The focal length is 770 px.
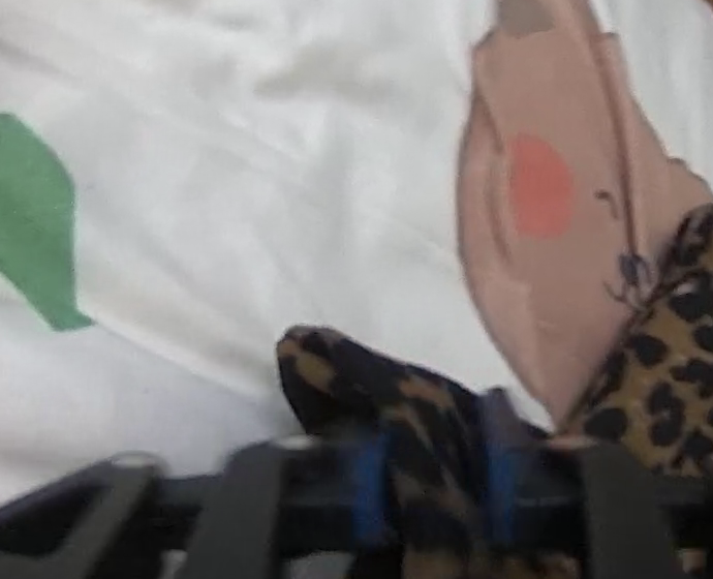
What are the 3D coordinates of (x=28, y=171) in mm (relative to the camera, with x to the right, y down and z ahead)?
(-73, -25, 157)

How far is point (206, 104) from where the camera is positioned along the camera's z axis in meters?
0.188

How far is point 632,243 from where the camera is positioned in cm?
28.0

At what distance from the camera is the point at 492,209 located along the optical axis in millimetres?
239

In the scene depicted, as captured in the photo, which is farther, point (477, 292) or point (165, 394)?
point (477, 292)

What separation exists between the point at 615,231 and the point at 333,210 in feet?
0.406

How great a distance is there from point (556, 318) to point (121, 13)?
6.43 inches

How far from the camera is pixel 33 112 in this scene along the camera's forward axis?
0.159 metres

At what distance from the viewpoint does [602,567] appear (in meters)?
0.070

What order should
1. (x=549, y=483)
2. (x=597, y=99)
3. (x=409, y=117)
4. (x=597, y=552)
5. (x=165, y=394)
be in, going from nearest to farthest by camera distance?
(x=597, y=552)
(x=549, y=483)
(x=165, y=394)
(x=409, y=117)
(x=597, y=99)

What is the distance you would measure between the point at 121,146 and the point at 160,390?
0.187 feet

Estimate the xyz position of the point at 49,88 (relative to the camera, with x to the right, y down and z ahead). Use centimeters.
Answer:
(-7.2, -4.5, 16.2)

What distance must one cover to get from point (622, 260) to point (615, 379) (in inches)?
2.63

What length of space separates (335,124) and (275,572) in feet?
0.513

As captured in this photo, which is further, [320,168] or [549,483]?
[320,168]

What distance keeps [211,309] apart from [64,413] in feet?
0.143

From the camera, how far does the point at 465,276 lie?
0.750 feet

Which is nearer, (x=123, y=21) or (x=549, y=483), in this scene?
(x=549, y=483)

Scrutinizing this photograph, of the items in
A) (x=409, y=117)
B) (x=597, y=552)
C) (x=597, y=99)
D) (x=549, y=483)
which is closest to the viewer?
(x=597, y=552)

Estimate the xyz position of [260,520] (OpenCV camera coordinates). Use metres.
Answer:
(-0.011, 0.026, 0.082)

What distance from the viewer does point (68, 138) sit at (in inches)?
6.44

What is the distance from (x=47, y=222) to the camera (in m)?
0.157

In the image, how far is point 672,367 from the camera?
224 millimetres
